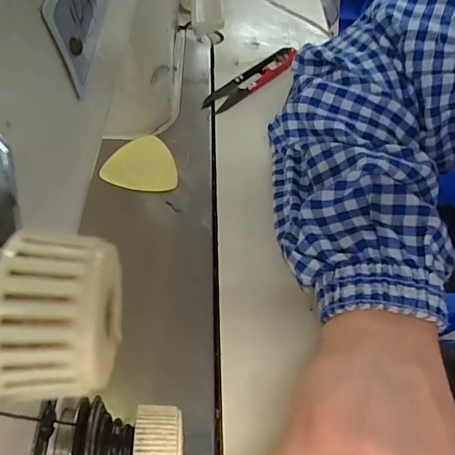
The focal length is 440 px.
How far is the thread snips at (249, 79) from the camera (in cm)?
38.6
